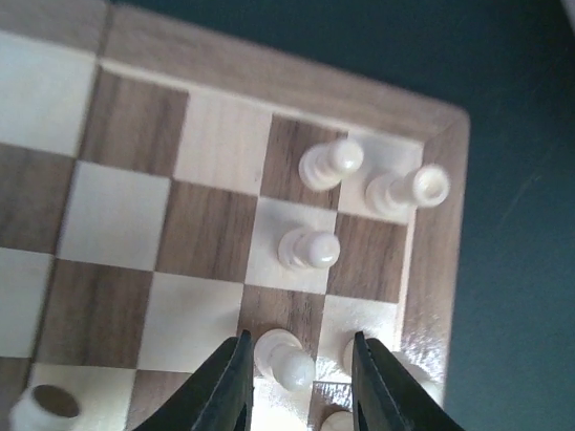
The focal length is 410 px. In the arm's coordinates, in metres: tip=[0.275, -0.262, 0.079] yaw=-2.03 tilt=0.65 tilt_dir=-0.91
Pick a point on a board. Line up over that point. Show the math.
Board: pixel (135, 193)
Going straight down, the gripper lands at: (271, 337)
Error right in the image ≈ -0.043 m
Error up in the image ≈ 0.044 m
Image right, in the arm's axes = (cos(yaw), sin(yaw)) = (cos(-2.03), sin(-2.03)) = (-0.443, -0.896)
Image up, in the arm's axes = (-sin(yaw), cos(yaw)) = (0.896, -0.443)
Move = error right × image right + error up × image up = -0.043 × (-0.443, -0.896) + 0.044 × (0.896, -0.443) = (0.058, 0.019) m
Target = tip + move = (0.275, -0.262) + (0.058, 0.019) = (0.333, -0.243) m
Length of the move = √(0.058² + 0.019²) = 0.061 m
Lined up before the move (within 0.02 m)? 0.061 ≥ 0.02, so no
